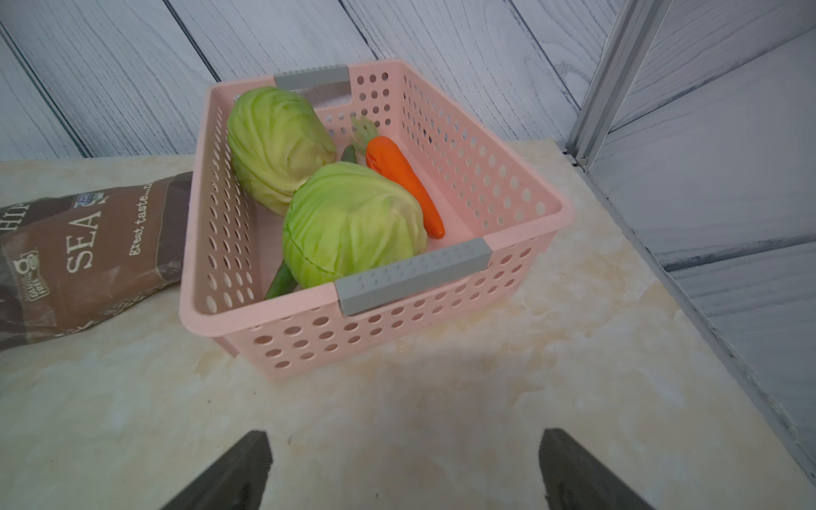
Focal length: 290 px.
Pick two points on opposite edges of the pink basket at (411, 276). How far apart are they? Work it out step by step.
Physical size ≈ 19.9 cm
Edge pixels: (184, 255), (502, 141)
Size in the image = √((502 - 184)² + (255 - 141)²) = 338 px
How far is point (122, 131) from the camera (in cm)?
36.6
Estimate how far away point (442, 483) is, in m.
0.153
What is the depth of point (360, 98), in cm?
31.0
